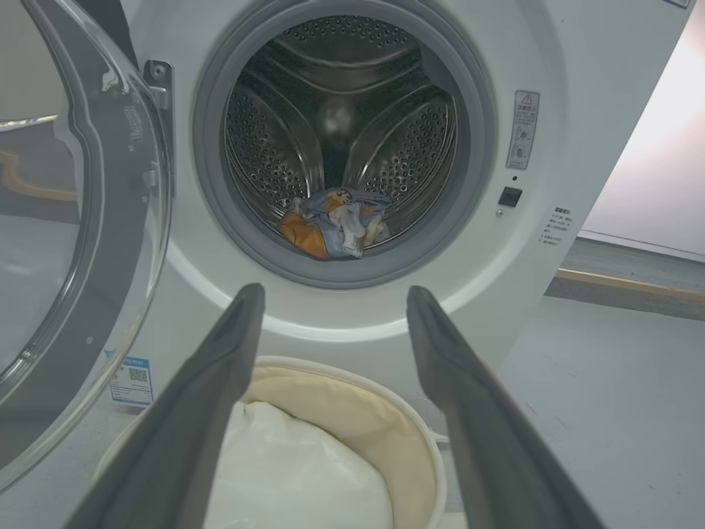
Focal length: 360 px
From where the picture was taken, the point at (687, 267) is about 156 cm away.
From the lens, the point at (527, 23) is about 34 cm away.
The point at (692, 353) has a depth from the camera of 116 cm.
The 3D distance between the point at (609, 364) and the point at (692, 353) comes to 40 cm.
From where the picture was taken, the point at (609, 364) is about 102 cm away.
